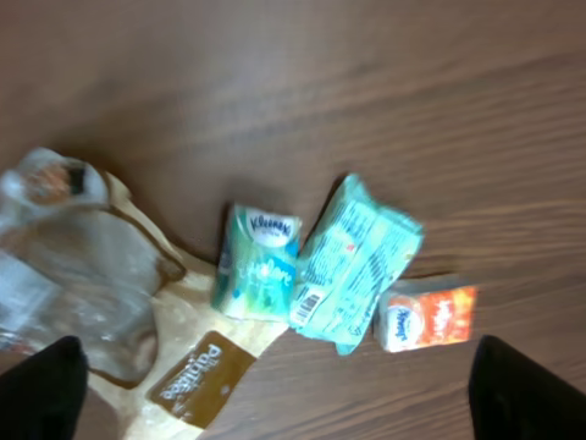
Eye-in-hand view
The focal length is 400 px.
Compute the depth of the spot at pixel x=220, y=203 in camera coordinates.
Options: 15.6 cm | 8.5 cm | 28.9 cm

28.9 cm

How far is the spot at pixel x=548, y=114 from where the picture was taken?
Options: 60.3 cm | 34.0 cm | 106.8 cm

34.0 cm

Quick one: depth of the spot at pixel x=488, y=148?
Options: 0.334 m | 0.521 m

0.334 m

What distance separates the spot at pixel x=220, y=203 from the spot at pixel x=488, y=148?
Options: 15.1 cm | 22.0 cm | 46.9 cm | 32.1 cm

22.0 cm

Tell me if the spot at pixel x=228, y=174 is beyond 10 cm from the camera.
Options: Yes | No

Yes

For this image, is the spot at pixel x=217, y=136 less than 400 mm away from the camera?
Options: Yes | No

Yes

